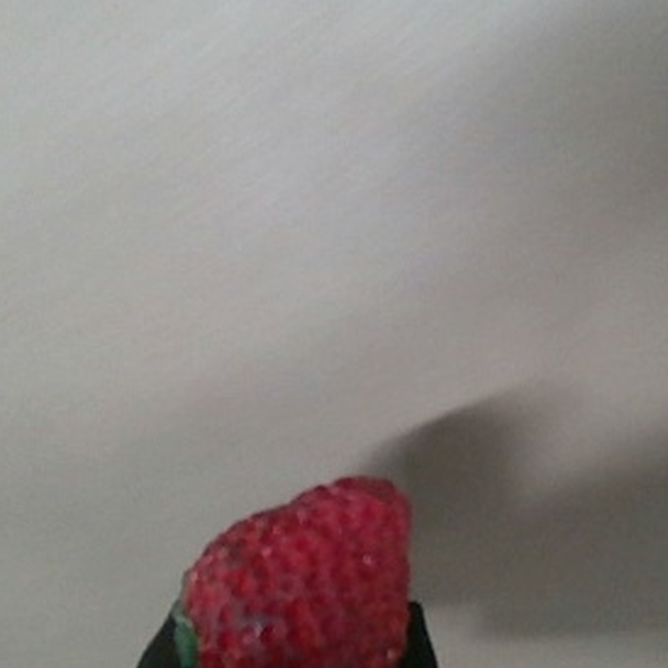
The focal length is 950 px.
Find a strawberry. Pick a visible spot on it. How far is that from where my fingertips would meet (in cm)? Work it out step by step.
Where the fingertips would meet: pixel (302, 656), depth ≈ 16.4 cm
Strawberry: pixel (291, 615), depth ≈ 13.0 cm
Ahead = object depth − fingertip depth = 13.0 − 16.4 = -3.4 cm
Right of the fingertips ≈ 0.1 cm
Down from the fingertips ≈ -1.8 cm
Distance = √(ahead² + right² + down²) = √((-3.4)² + 0.1² + (-1.8)²) = 3.8 cm
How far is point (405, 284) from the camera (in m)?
0.163
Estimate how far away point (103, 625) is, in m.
0.206
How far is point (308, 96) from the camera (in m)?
0.158
